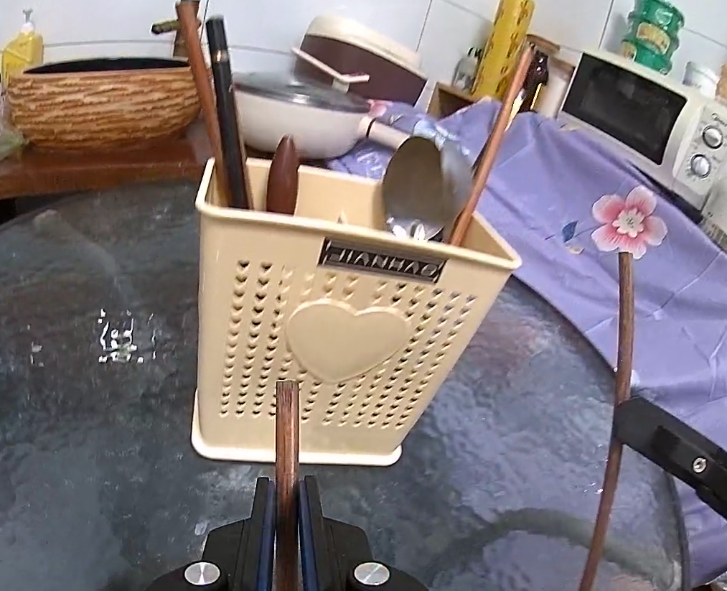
Say whether the metal spoon at (423, 187) sits closer to the lens than the brown chopstick at (287, 439) does. Reply YES or NO. Answer: NO.
Say whether the purple floral cloth at (649, 266) sits closer to the lens than the wooden side table at (39, 180) does. Reply YES or NO. Answer: NO.
Say whether the woven basket at (104, 101) sits closer to the lens than the dark wooden handle at (283, 177) does. Reply YES or NO. Answer: NO.
Say whether the cream utensil holder at (348, 324) sits closer to the lens than the surface at (316, 205) does. Reply YES or NO. Answer: YES.
Say whether the surface at (529, 579) sits closer to the lens than the surface at (190, 154) does. Reply YES or NO. Answer: YES.
Quick one: how much further out is the surface at (541, 152) than the surface at (339, 213), in meters? Answer in a sentence. Answer: The additional distance from the camera to the surface at (541, 152), beyond the surface at (339, 213), is 0.701m.
The surface at (326, 378) is how far from the camera, in meters? Tell me briefly. Answer: From the lens, the surface at (326, 378) is about 0.212m away.
Estimate depth: the surface at (394, 348). Use meters. Tell me briefly. Answer: The surface at (394, 348) appears at a camera distance of 0.209m.
